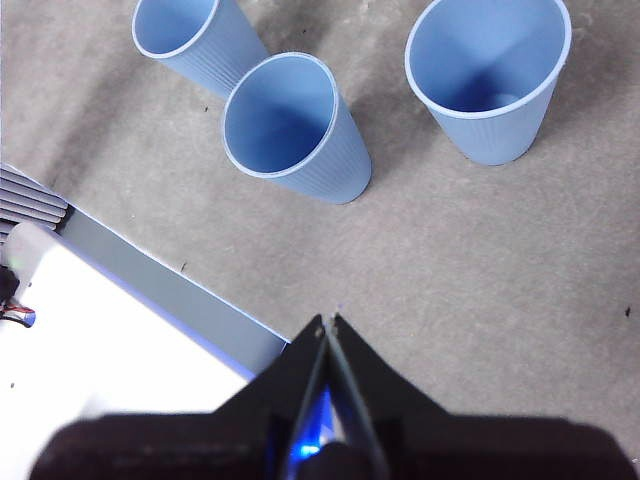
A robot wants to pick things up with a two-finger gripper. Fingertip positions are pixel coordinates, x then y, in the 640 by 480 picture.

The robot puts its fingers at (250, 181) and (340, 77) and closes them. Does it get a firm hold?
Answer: Yes

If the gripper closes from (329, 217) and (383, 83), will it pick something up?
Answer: No

